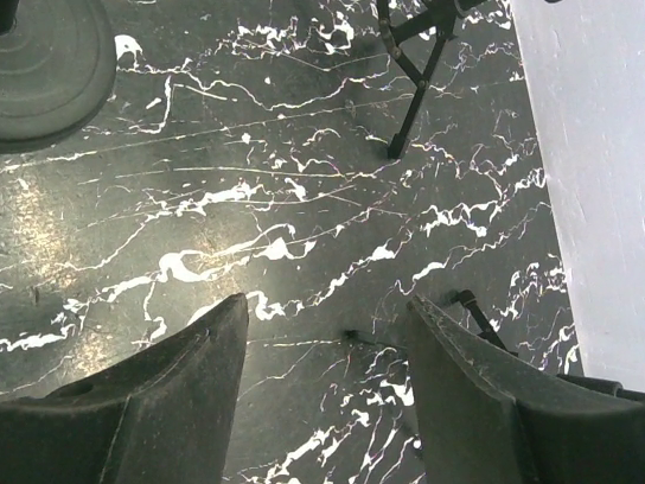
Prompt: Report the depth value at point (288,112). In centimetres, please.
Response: 34.7 centimetres

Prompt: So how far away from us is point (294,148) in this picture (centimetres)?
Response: 35.0 centimetres

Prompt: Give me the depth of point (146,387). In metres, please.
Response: 0.077 metres

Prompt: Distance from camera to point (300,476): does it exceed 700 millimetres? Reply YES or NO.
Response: NO

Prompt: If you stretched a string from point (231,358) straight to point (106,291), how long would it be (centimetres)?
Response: 16.3 centimetres

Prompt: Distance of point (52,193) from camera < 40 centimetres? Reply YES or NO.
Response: YES

